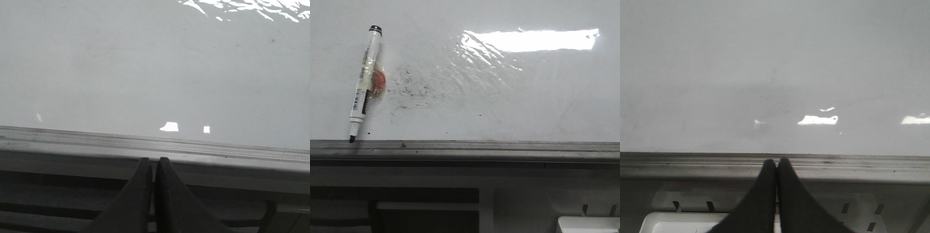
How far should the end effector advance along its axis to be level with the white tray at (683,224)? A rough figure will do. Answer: 13 centimeters
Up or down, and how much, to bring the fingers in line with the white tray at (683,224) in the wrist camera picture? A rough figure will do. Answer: 16 centimeters down
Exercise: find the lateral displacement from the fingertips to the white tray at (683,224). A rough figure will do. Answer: 11 centimeters left
